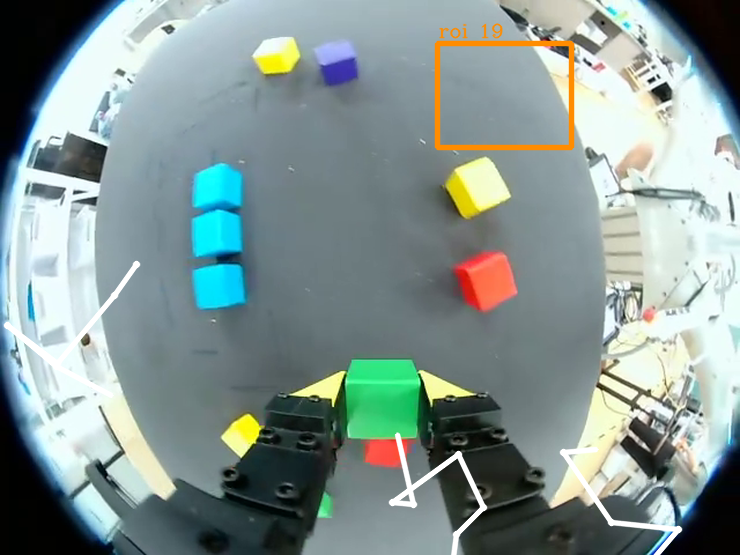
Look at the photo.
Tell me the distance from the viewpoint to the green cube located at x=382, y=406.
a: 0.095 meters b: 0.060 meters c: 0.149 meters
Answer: a
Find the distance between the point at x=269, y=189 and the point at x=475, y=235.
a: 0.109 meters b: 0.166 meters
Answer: b
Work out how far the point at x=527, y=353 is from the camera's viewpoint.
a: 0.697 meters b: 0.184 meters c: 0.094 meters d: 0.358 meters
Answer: b
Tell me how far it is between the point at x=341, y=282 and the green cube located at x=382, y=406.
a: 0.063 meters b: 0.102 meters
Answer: b
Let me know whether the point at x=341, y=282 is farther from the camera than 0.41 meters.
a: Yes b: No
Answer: b
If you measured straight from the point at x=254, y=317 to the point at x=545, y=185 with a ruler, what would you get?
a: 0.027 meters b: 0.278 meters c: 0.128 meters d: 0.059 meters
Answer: b
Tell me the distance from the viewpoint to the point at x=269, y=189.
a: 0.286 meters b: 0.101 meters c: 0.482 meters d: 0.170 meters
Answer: d
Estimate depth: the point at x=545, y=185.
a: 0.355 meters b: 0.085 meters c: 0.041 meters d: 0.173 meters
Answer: d
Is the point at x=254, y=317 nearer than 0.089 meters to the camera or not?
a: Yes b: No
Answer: b
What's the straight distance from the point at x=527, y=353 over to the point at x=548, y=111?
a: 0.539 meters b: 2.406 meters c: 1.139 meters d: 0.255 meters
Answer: d
